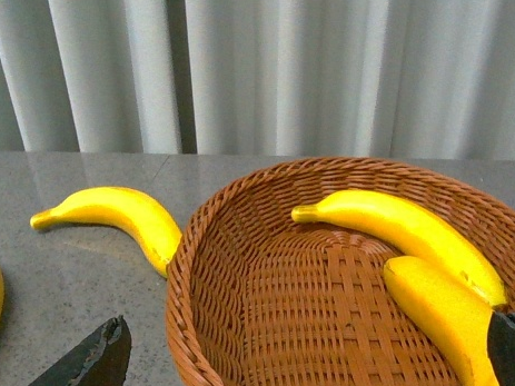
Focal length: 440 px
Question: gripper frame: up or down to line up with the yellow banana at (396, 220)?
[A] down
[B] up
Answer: A

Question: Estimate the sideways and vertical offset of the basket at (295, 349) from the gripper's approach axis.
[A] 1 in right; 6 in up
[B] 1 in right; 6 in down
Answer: B

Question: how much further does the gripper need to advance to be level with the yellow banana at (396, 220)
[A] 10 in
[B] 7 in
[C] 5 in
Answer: A

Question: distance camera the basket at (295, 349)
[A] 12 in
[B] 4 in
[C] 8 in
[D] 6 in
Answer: A

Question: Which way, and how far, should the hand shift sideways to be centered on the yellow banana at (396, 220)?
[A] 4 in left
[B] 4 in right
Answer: B

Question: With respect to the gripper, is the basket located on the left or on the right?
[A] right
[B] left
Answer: A

